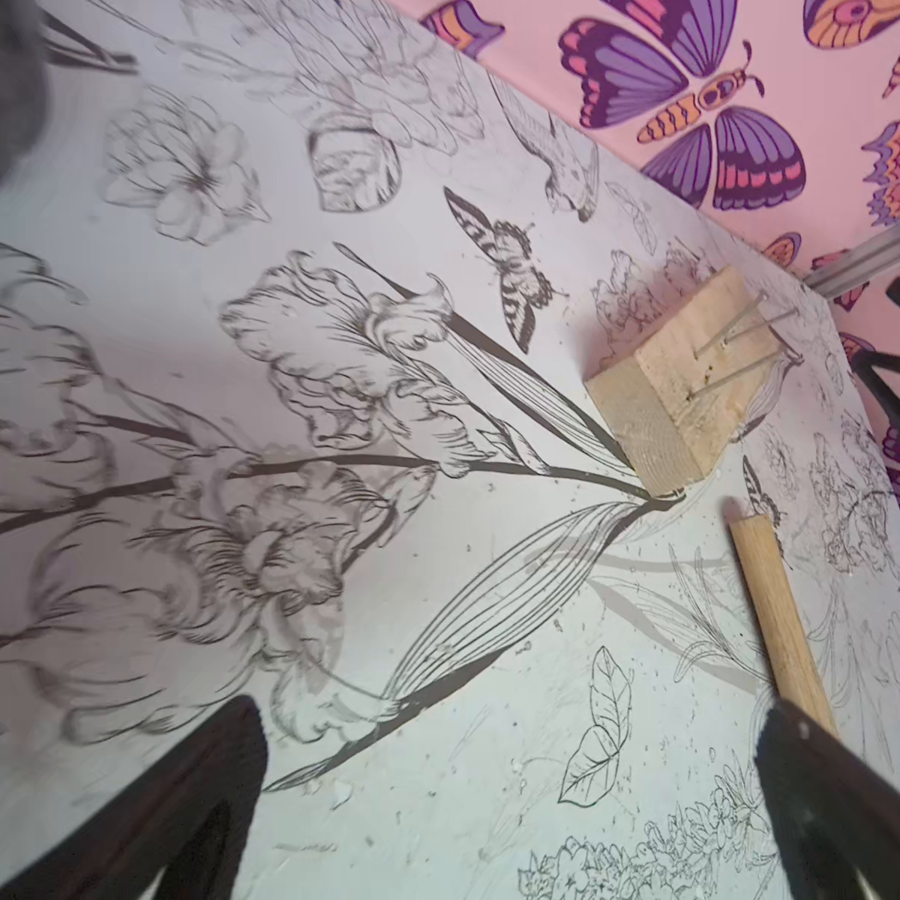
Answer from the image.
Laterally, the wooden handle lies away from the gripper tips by 16.5 cm to the right.
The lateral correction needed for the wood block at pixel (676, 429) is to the right.
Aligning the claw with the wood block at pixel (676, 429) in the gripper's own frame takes 9.3 cm to the right and 3.8 cm down.
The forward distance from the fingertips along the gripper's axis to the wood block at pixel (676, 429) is 20.0 cm.
